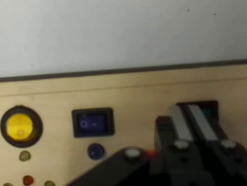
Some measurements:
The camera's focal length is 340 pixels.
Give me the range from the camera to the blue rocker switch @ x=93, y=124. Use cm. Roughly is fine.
The camera is 17 centimetres from the blue rocker switch @ x=93, y=124.
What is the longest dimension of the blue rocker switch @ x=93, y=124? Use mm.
Best guess, 21 millimetres.
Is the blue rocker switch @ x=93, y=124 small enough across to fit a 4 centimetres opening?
yes
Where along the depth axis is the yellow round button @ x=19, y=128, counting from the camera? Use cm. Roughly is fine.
It's roughly 18 centimetres from the lens.
